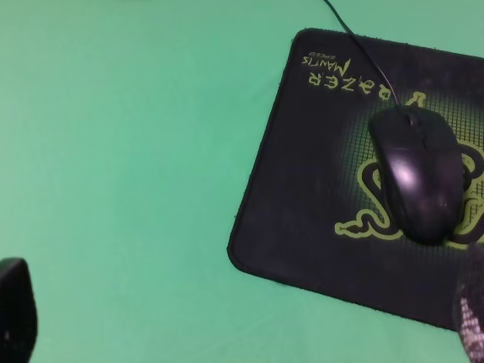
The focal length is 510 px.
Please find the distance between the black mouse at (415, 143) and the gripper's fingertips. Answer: roughly 29 cm
